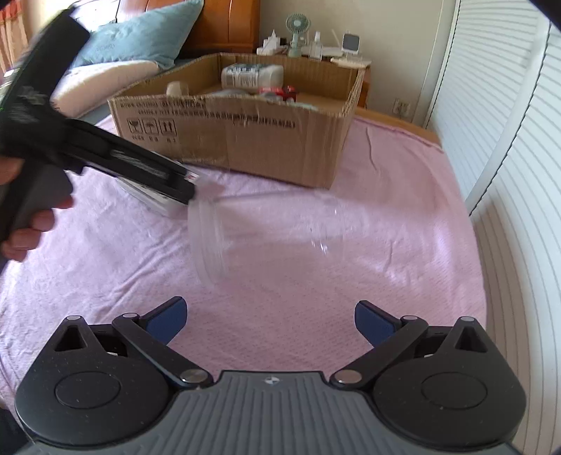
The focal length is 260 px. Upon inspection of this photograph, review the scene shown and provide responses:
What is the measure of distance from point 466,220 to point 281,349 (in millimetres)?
226

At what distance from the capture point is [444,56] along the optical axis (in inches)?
29.37

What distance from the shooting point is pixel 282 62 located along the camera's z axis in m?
0.352

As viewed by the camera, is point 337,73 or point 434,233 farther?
point 337,73

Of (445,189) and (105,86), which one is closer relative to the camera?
(445,189)

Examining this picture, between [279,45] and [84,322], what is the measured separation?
117.4 centimetres

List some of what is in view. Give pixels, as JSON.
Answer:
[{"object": "clear cylindrical plastic jar", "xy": [266, 230]}]

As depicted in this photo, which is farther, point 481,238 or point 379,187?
point 481,238

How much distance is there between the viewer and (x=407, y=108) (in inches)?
41.26

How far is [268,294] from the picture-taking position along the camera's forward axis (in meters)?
0.166

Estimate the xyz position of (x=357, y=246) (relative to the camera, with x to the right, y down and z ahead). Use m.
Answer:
(0.064, 0.004, 0.193)

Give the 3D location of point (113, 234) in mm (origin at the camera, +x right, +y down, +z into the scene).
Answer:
(-137, -5, 193)

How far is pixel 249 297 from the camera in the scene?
16.4cm

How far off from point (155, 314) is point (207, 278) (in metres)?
0.073

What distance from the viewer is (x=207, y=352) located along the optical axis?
0.455 ft

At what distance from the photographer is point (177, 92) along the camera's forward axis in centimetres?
26.2

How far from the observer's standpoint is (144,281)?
16.7cm

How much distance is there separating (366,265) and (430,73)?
1.226 metres
